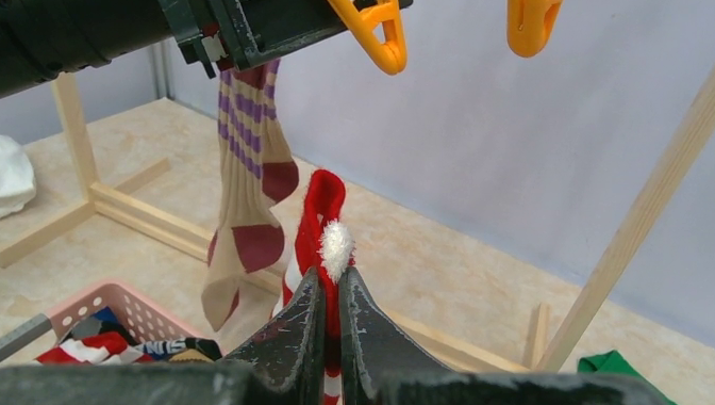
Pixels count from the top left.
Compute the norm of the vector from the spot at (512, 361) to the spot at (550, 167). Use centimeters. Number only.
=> 25.9
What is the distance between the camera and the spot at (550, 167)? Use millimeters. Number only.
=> 616
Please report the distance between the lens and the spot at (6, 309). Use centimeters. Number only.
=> 47.8
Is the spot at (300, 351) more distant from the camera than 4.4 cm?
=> Yes.
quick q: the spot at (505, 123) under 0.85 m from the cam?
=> Yes.
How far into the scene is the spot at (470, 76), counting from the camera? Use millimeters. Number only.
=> 622
